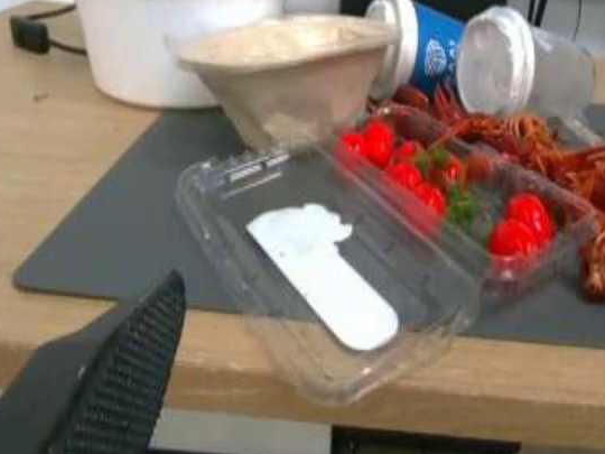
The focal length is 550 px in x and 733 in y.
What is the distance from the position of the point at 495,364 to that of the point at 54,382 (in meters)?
0.220

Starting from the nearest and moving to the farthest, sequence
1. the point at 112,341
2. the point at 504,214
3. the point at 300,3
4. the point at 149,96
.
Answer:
1. the point at 112,341
2. the point at 504,214
3. the point at 149,96
4. the point at 300,3

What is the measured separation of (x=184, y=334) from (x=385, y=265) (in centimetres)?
11.2

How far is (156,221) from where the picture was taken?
360mm

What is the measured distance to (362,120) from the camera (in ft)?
1.455

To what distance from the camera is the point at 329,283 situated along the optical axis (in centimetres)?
30.1

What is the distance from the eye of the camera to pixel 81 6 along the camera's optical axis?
507 mm

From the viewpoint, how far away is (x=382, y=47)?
0.428 meters

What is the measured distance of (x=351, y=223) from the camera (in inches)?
13.40

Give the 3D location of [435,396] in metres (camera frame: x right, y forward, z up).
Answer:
(0.063, 0.249, -0.059)

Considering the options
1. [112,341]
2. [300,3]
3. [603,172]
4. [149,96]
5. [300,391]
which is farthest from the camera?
[300,3]

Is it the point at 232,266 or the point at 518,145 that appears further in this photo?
the point at 518,145

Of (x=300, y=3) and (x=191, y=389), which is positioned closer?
(x=191, y=389)

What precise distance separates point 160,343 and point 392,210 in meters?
0.232

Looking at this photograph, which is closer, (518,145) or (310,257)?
(310,257)

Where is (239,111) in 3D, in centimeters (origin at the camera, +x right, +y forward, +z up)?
(-4.6, 41.8, 6.5)

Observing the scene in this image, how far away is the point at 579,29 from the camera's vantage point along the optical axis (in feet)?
8.854

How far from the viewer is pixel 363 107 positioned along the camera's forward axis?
450 millimetres

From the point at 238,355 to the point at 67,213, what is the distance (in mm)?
167

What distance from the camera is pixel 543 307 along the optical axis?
0.294 m

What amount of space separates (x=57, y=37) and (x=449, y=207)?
56.7 centimetres

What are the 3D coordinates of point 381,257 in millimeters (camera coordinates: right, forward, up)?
(47, 311, -13)

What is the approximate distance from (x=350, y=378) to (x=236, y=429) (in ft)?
3.116
